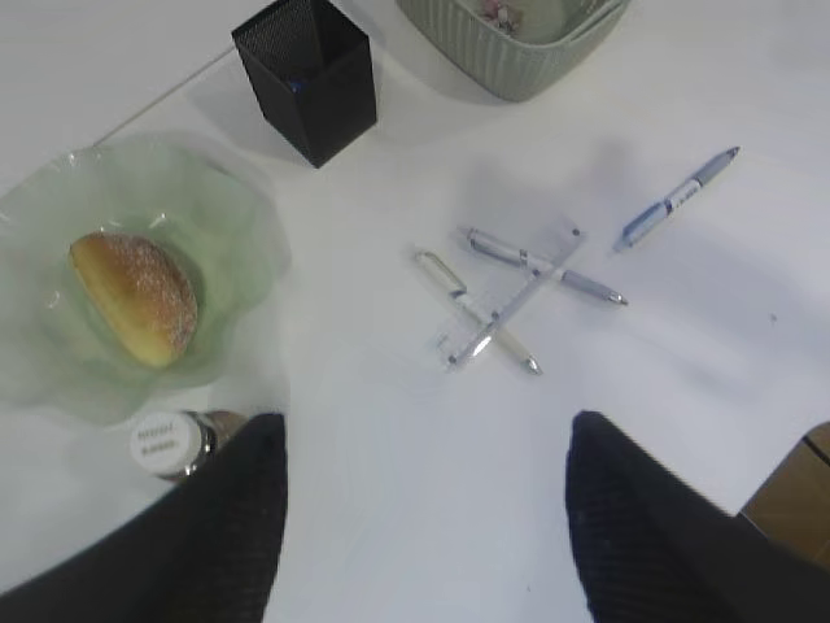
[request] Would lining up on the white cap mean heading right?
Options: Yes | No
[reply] No
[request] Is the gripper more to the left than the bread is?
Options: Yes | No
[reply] No
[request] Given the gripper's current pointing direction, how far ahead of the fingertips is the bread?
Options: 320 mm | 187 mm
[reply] 320 mm
